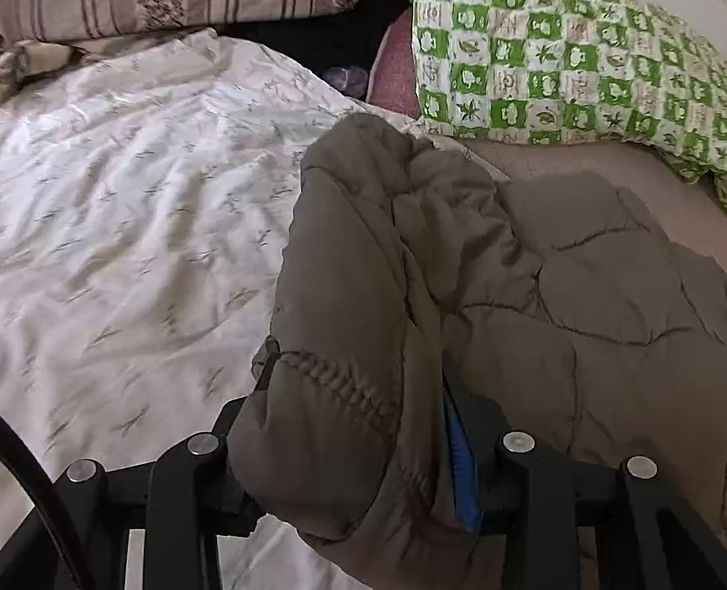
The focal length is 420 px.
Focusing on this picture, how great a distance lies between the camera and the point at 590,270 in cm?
18.4

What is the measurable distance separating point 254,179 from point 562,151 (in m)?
0.389

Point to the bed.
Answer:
(92, 234)

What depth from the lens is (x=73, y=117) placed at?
0.363 metres

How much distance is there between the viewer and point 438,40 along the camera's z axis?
16.72 inches

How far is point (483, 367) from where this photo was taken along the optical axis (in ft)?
0.476

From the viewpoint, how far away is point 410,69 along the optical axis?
490 mm

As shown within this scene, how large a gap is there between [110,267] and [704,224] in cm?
79.5

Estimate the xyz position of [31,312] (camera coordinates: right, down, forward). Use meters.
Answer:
(-0.225, 0.019, 0.221)

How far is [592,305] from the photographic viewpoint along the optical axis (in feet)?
0.552

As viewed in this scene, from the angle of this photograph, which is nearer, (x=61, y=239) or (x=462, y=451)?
(x=462, y=451)

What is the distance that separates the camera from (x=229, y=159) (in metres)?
0.392

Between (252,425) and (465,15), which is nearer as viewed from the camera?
(252,425)

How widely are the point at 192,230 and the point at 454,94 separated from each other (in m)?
0.332

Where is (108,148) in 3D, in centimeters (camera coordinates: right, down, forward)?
(-26.3, -14.5, 35.5)

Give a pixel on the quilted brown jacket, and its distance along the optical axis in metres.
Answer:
(604,330), 0.160 metres

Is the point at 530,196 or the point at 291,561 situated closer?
the point at 291,561

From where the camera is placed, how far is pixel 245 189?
37.5cm

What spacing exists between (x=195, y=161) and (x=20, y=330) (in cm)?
24.0
